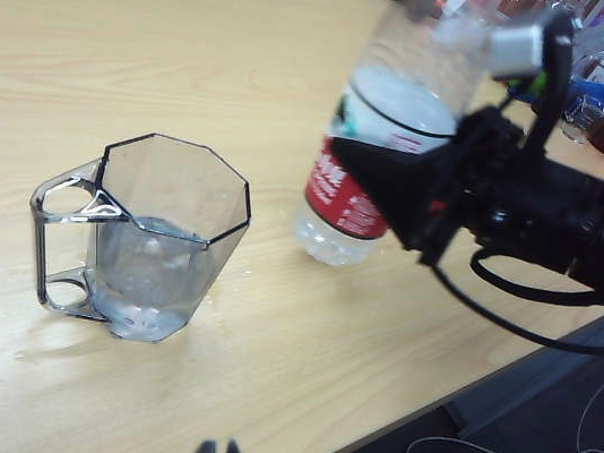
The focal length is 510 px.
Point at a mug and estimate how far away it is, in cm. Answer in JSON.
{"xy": [165, 214], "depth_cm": 31.6}
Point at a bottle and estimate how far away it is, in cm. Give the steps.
Pixel: (412, 82)
Edge pixels: (341, 95), (441, 144)
Apparent span = √((441 - 341)² + (144 - 95)²) = 111 px
True span ≈ 6.9 cm
Depth = focal length × true span / apparent span = 510 × 6.9 / 111 = 31.7 cm
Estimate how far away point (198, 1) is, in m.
0.72
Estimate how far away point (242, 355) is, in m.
0.34
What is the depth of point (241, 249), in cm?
41.1
